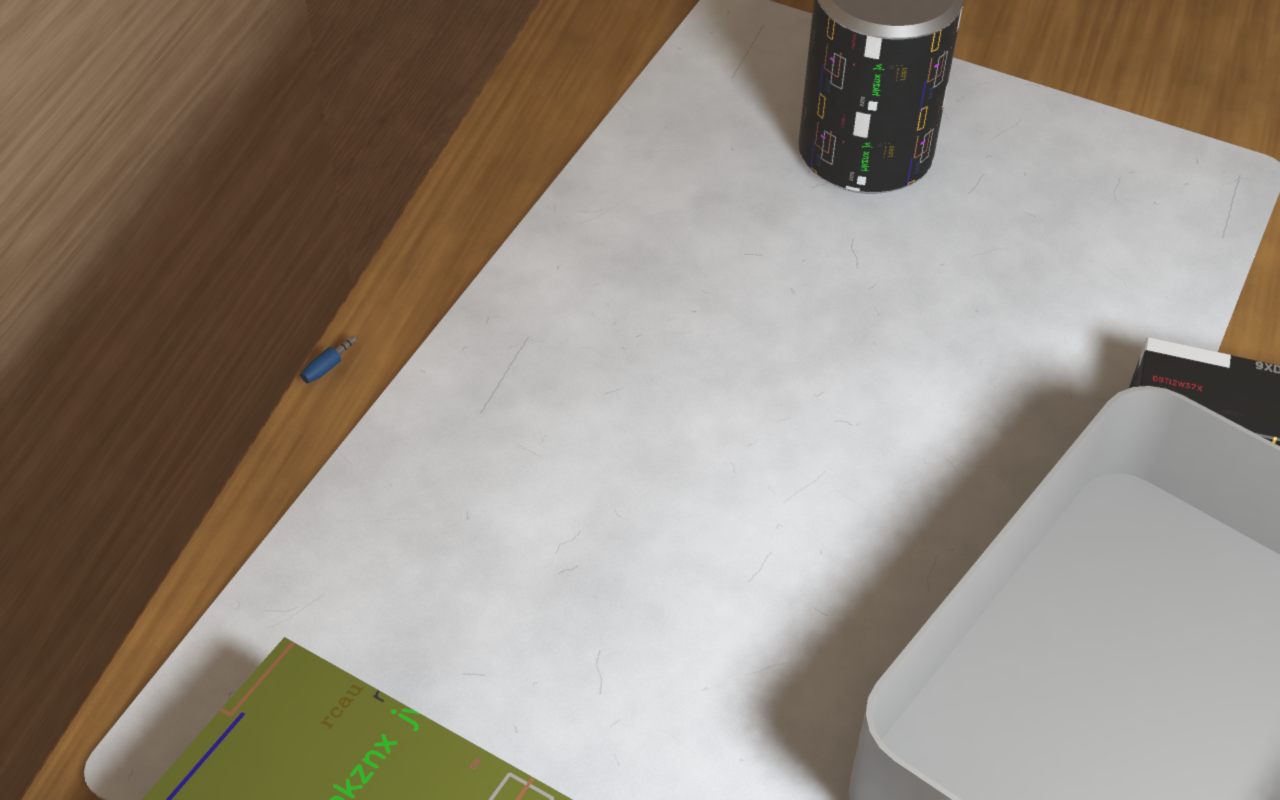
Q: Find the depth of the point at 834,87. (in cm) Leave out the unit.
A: 87.1
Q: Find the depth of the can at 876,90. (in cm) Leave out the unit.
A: 86.0
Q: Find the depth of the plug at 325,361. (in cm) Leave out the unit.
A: 82.6
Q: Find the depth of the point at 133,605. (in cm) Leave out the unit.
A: 138.2
